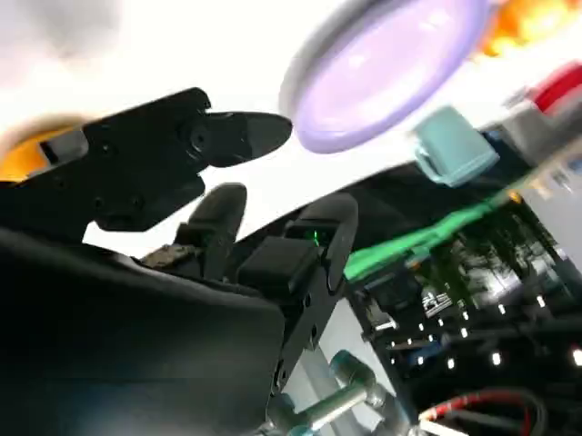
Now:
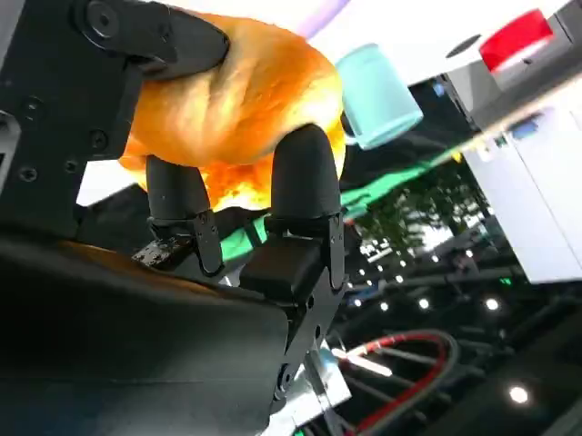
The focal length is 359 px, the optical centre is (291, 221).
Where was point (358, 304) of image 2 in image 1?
[421, 362]
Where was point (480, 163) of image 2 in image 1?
[541, 202]
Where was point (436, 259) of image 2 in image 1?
[502, 309]
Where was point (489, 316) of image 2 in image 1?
[577, 370]
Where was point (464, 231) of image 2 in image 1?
[531, 274]
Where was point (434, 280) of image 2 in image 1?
[504, 332]
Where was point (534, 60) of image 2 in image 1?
out of view
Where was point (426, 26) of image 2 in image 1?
[488, 85]
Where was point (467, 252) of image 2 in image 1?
[539, 298]
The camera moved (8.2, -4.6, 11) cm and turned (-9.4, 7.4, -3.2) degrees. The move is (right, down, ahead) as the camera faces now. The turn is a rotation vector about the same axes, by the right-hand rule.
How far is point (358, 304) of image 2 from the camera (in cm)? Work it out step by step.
In image 1: (421, 362)
Lens distortion: small
Corrected for the turn = (421, 362) rotated by (9.4, -7.4, 3.2) degrees = (360, 299)
Parallax in y = 299 - 304 = -5 px, too small to triangulate
Depth ~ 473.8 cm
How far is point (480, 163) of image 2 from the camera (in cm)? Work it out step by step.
In image 1: (541, 202)
Lens distortion: small
Corrected for the turn = (541, 202) rotated by (9.4, -7.4, 3.2) degrees = (483, 158)
Parallax in y = 158 - 163 = -5 px, too small to triangulate
Depth ~ 242.4 cm
